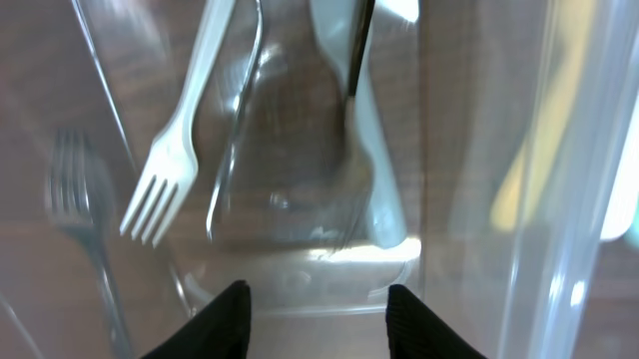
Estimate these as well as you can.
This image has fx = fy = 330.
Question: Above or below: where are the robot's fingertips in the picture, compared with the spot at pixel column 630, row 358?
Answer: above

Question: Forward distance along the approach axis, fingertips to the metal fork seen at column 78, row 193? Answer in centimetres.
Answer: roughly 10.0 centimeters

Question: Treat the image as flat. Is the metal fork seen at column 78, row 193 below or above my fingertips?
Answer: above

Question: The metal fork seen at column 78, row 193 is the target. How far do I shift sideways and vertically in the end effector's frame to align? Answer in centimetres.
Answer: left 14.6 centimeters, down 2.1 centimeters

